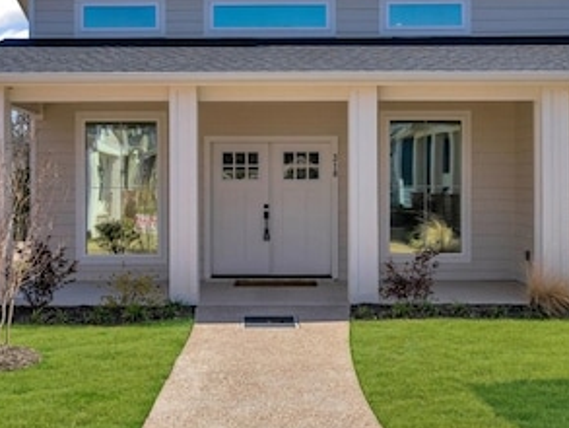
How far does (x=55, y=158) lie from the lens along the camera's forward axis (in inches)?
527

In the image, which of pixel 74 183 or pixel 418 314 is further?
pixel 74 183

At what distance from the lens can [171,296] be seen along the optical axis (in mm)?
11135

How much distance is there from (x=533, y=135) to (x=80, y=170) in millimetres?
6853

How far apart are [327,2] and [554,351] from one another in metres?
7.57

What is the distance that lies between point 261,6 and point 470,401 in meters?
9.10

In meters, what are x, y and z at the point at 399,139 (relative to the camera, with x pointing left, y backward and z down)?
(-1.81, -13.61, -1.19)

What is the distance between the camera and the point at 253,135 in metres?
13.8

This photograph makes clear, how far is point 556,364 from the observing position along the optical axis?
7.89 metres

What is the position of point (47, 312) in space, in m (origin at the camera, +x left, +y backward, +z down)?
(2.98, -10.73, 1.23)

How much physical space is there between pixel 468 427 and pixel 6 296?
15.7 ft

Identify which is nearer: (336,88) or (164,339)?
(164,339)

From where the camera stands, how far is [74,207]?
13.3 m

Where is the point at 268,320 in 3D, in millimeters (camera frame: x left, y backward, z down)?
(190, -10321, 1268)

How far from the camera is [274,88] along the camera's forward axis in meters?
11.2

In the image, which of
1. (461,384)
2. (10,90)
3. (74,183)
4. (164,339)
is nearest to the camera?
(461,384)

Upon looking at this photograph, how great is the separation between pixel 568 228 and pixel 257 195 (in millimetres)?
4882

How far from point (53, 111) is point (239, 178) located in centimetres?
313

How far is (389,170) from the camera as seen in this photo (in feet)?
44.4

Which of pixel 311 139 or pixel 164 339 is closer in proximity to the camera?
pixel 164 339

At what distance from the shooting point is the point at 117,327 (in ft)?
32.8

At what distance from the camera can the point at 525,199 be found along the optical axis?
13.1 meters

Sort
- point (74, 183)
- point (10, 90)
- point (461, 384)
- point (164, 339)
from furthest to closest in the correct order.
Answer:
point (74, 183) → point (10, 90) → point (164, 339) → point (461, 384)
